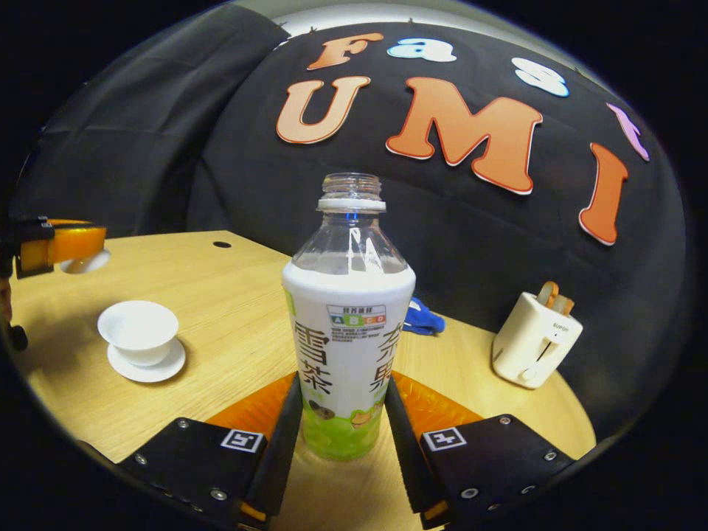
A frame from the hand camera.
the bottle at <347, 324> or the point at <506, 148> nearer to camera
the bottle at <347, 324>

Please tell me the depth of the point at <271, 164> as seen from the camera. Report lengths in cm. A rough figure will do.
roughly 59 centimetres

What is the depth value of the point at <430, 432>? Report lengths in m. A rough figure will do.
roughly 0.06 metres

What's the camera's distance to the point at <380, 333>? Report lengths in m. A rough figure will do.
roughly 0.08 metres

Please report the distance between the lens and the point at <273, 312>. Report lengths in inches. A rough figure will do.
roughly 14 inches

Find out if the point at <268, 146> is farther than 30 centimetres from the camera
yes

